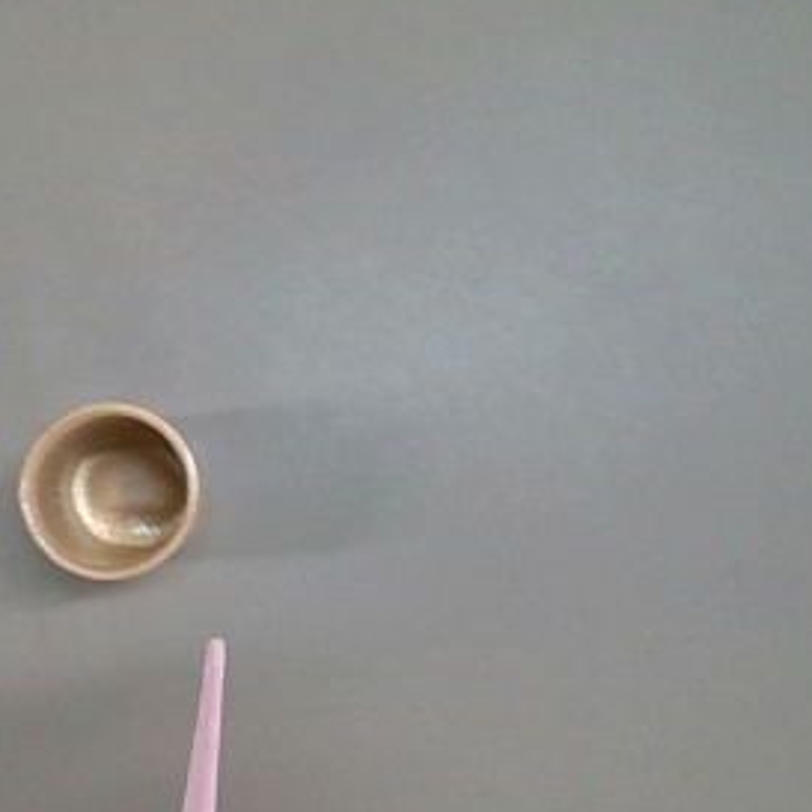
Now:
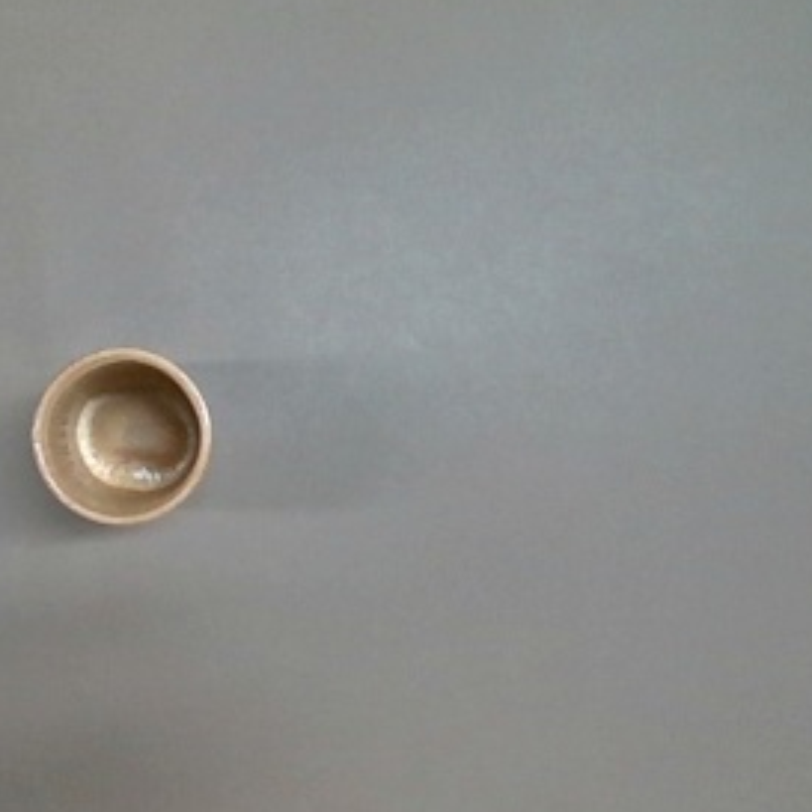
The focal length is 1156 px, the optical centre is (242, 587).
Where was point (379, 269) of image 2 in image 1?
[364, 307]
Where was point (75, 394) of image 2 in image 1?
[64, 453]
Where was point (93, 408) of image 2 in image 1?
[88, 467]
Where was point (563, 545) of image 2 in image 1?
[574, 572]
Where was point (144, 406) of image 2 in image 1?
[138, 461]
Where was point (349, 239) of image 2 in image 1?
[332, 280]
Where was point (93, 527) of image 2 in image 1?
[91, 585]
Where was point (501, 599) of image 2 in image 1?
[515, 631]
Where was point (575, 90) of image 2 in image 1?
[547, 116]
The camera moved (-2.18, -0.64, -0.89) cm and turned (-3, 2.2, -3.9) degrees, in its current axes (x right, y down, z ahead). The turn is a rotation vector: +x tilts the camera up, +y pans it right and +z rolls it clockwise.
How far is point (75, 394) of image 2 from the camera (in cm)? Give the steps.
Same point in image 1: (64, 453)
Lens distortion: small
Without the rotation = (64, 453) rotated by (3, -2.2, 3.9) degrees = (28, 377)
Shift in x = 28 - 75 = -47 px
Pixels from centre = 28 - 242 = -214 px
Depth = (focal length · move right - pixels from centre · move ahead) / shift = (1156 · (-2.18) - (-214) · (-0.89)) / (-47) = (-2520.08 - 190.46) / (-47) = -2710.54 / (-47) = 57.7 cm
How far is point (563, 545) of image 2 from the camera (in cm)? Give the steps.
Same point in image 1: (574, 572)
Lens distortion: small
Without the rotation = (574, 572) rotated by (3, -2.2, 3.9) degrees = (529, 533)
Shift in x = 529 - 563 = -34 px
Pixels from centre = 529 - 242 = 287 px
Depth = (focal length · move right - pixels from centre · move ahead) / shift = (1156 · (-2.18) - 287 · (-0.89)) / (-34) = (-2520.08 - (-255.43)) / (-34) = -2264.65 / (-34) = 66.6 cm
